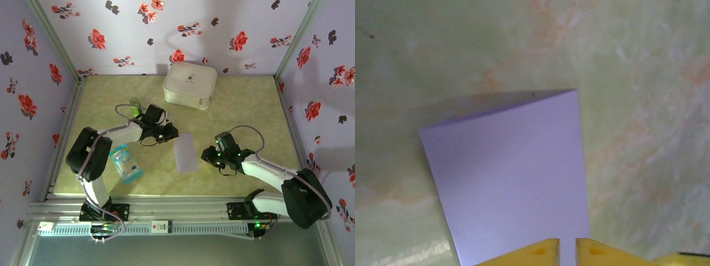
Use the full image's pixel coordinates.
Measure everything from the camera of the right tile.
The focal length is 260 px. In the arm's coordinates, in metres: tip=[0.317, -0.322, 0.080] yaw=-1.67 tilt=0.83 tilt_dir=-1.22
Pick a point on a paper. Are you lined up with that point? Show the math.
Paper: at (509, 173)
Where the gripper would land if lowered straight down: (489, 193)
Error right in the image ≈ 0.012 m
Error up in the image ≈ 0.009 m
Image right, in the arm's axes = (cos(yaw), sin(yaw)) = (cos(-1.67), sin(-1.67)) = (-0.099, -0.995)
Image up, in the arm's axes = (-sin(yaw), cos(yaw)) = (0.995, -0.099)
Move = error right × image right + error up × image up = 0.012 × (-0.099, -0.995) + 0.009 × (0.995, -0.099) = (0.008, -0.013) m
Target = tip + move = (0.317, -0.322) + (0.008, -0.013) = (0.325, -0.335) m
Length of the move = √(0.008² + (-0.013)²) = 0.015 m
Lined up (within 0.02 m)? 0.015 < 0.02, so yes
